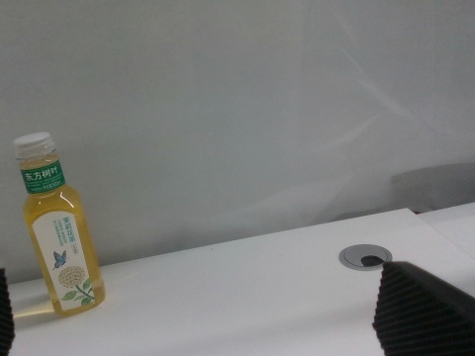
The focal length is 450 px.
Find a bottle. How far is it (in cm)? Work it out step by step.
Pixel: (53, 209)
Edges: (30, 135), (83, 311)
Size in the image = √((83 - 30)² + (311 - 135)²) = 184 px
True size ≈ 21.3 cm
Depth = focal length × true size / size in the image = 450 × 21.3 / 184 = 52.1 cm
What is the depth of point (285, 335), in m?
0.430
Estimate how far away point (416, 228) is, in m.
0.576
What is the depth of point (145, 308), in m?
0.517
